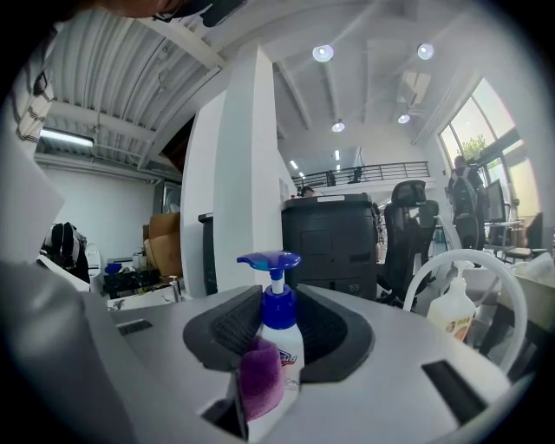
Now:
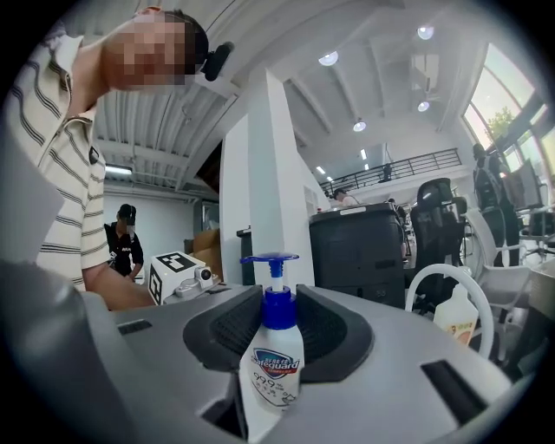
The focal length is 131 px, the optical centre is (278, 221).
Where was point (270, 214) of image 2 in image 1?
[237, 192]
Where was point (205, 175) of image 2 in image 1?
[171, 153]
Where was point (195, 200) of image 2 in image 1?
[158, 181]
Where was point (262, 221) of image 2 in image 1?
[227, 200]
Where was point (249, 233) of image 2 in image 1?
[211, 218]
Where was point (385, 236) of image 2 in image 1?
[361, 229]
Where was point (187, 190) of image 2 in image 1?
[150, 169]
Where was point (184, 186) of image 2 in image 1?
[147, 163]
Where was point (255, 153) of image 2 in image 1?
[228, 122]
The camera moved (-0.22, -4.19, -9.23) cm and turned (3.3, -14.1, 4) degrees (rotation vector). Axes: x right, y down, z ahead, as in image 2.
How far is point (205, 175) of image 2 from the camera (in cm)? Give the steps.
Match in image 1: (171, 153)
Lens distortion: too large to triangulate
Depth ≈ 253.3 cm
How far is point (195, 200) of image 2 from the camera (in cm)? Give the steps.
Match in image 1: (158, 181)
Lens distortion: too large to triangulate
Depth ≈ 332.2 cm
